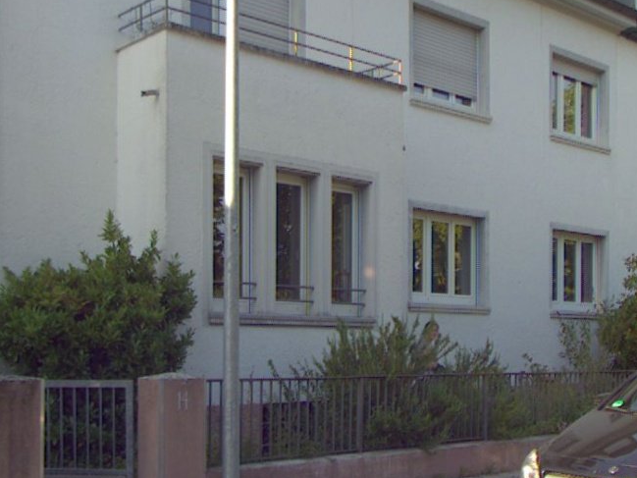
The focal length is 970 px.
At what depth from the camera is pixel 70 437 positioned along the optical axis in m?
9.45

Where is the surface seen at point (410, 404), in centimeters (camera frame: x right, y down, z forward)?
(95, 166, 1010)

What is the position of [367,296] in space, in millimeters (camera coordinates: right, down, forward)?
(622, 735, 12752)

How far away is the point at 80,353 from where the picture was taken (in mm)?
9135

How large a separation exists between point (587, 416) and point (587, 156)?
12.4 m

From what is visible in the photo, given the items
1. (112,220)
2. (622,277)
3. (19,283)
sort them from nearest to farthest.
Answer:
(19,283)
(112,220)
(622,277)

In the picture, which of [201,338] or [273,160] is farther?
[273,160]

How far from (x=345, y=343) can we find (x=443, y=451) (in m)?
1.54

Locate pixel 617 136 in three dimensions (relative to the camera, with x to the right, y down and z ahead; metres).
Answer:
(5.62, -1.81, 19.29)

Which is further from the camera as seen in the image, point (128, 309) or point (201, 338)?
point (201, 338)

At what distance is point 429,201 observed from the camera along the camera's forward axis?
50.0 ft

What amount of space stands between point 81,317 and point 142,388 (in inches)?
56.6

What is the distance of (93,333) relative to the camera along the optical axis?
912cm

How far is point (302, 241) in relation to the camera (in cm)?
1221

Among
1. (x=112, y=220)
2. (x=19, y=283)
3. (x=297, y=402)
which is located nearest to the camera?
(x=19, y=283)

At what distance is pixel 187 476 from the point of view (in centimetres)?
793

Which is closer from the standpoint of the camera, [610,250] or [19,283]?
[19,283]

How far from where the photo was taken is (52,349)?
8.98 meters

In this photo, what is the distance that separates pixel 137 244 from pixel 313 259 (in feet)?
7.69

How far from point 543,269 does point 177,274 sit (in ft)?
28.9

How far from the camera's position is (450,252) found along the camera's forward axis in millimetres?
15864

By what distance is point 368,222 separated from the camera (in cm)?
1285

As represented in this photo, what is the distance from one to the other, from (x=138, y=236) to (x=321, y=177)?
2.53 m
